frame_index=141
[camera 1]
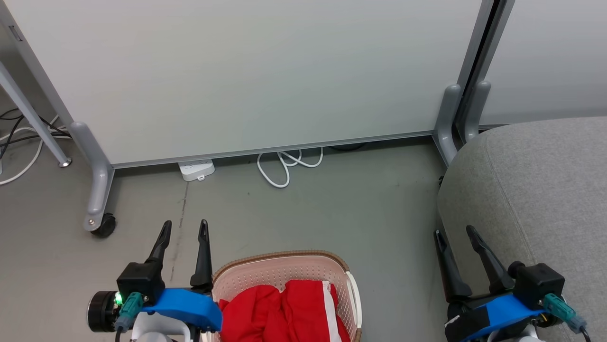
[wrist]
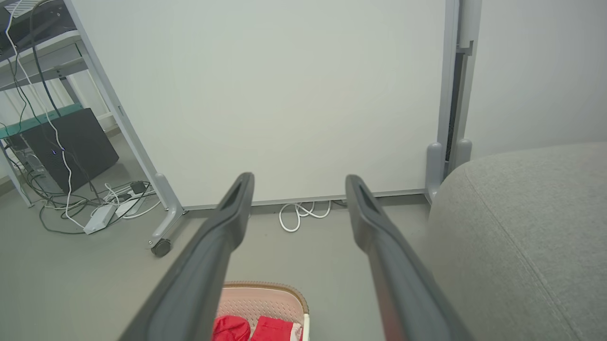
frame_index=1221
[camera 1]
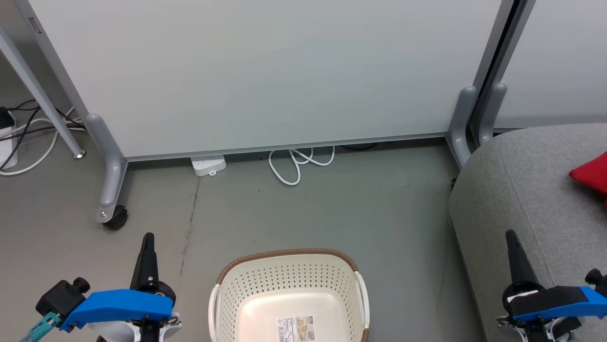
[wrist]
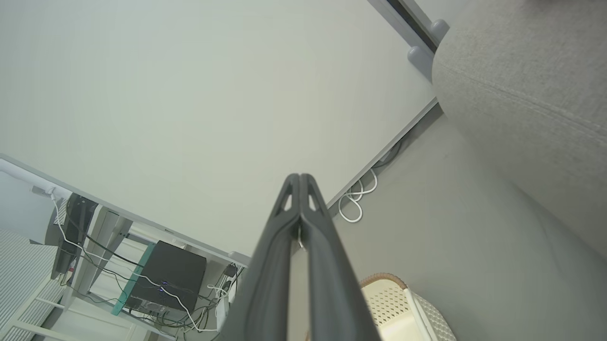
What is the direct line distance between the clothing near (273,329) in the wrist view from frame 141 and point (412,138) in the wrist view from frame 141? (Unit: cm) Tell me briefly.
roughly 60.3 cm
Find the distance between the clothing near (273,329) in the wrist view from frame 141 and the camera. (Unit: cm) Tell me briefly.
Somewhere near 47.9 cm.
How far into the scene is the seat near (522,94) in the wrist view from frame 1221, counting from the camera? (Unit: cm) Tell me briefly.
The camera is 20.4 cm from the seat near (522,94) in the wrist view from frame 1221.
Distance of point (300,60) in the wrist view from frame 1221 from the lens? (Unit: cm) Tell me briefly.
Approximately 59.5 cm.
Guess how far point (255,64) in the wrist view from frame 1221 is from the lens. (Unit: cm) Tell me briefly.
Approximately 59.3 cm.
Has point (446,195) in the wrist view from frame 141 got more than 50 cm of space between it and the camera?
nope
